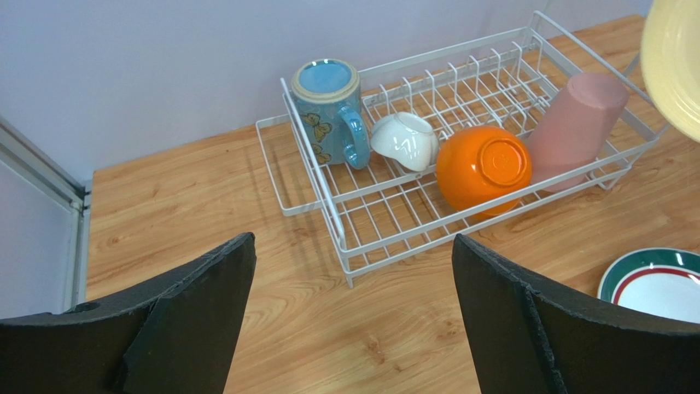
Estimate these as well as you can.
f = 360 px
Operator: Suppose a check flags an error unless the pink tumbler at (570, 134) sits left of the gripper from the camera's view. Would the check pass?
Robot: no
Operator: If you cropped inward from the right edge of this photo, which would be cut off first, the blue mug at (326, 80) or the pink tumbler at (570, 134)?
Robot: the pink tumbler
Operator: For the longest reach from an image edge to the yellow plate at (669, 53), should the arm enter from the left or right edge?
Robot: left
